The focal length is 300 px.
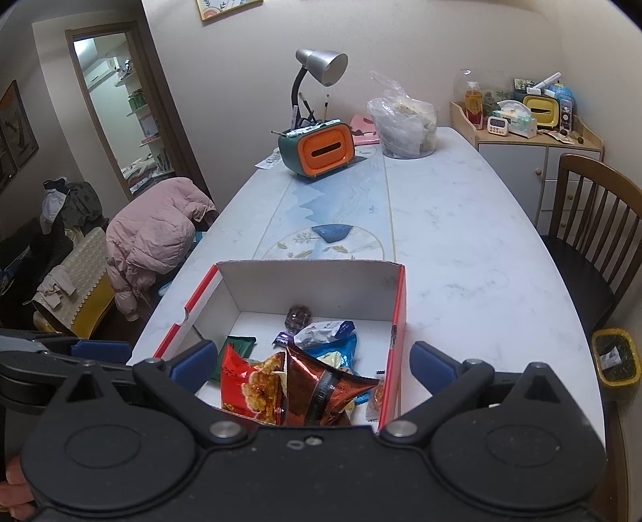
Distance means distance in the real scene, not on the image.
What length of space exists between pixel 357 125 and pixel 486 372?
1237 millimetres

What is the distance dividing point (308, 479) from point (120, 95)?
410.1 centimetres

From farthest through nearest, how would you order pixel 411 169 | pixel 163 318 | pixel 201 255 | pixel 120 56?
1. pixel 120 56
2. pixel 411 169
3. pixel 201 255
4. pixel 163 318

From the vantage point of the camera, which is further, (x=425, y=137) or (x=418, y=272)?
(x=425, y=137)

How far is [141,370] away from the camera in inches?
3.02

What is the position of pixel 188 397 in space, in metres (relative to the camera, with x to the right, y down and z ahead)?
(-0.032, 0.032, 0.067)

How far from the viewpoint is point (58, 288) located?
1.277 m

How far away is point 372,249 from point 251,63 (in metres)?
1.058

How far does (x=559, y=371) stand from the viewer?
0.906 feet

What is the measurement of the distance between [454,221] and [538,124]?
79.7 centimetres

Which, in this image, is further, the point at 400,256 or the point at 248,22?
the point at 248,22

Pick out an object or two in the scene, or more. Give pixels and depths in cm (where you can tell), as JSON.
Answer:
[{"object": "pink puffer jacket", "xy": [156, 237], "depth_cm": 106.9}, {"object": "long white marble-patterned table", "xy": [473, 257], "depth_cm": 47.4}, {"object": "brown wooden slat-back chair", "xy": [594, 225]}, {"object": "open wooden-framed doorway", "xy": [120, 108], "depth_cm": 268.8}, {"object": "white corner cabinet", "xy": [537, 160], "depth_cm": 79.2}, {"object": "silver gooseneck desk lamp", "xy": [321, 66], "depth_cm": 80.3}]

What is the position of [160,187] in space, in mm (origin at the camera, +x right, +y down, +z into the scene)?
(-694, -388, 1175)

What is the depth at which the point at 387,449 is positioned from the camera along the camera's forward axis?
5.1 cm

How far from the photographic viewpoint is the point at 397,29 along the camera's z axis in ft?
2.785

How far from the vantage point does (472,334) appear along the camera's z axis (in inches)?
14.38

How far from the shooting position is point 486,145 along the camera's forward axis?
816mm

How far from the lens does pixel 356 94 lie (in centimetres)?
108.1
